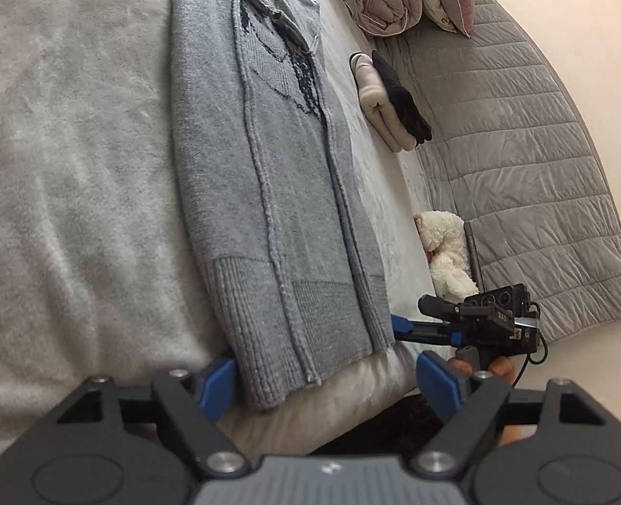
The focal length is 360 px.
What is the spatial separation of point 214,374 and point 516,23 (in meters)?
1.62

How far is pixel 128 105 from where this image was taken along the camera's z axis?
128 mm

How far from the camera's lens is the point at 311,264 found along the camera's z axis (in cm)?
23.3

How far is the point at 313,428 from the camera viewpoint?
190 millimetres

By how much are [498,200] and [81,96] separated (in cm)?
103.2

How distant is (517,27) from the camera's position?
107.0cm

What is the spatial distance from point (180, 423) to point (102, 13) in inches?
6.56

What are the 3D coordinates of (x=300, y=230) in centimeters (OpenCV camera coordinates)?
(-0.6, -1.4, 23.1)

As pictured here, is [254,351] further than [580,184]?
No

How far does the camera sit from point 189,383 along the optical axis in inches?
3.89

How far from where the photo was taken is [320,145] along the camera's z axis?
32.0cm

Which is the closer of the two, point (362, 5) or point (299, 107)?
point (299, 107)

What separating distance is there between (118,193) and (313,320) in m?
0.13

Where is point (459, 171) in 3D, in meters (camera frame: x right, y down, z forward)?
(0.433, -0.242, 0.981)

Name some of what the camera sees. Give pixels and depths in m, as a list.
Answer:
- grey sweater (263, 182): 0.200 m
- bed (45, 172): 0.088 m
- quilted headboard (528, 172): 0.924 m
- plush toy (446, 255): 0.760 m

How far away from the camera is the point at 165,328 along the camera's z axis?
0.12 meters

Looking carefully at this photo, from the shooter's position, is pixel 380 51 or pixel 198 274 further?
pixel 380 51

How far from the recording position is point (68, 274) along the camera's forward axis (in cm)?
8.9
